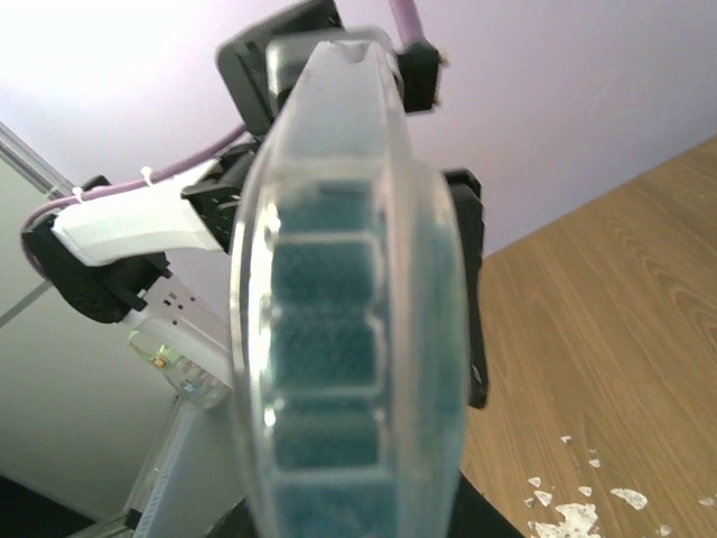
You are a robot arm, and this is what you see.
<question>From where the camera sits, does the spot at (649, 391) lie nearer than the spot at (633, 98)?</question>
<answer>yes</answer>
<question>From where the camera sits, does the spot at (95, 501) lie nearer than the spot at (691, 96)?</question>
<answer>no</answer>
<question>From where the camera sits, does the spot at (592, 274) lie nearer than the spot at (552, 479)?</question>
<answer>no</answer>
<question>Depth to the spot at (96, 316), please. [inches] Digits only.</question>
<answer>17.5</answer>
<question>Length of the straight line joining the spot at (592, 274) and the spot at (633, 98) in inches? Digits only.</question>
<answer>11.2</answer>
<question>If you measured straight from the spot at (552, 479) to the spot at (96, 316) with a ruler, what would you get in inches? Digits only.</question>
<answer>18.9</answer>
